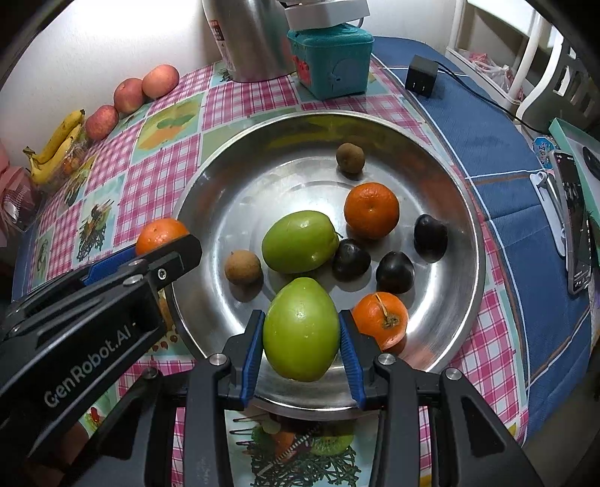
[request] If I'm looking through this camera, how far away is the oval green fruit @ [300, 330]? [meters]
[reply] ~0.091 meters.
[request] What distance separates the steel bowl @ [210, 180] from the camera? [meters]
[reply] ~0.176 meters.
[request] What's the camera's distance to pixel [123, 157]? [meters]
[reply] ~0.250 meters.
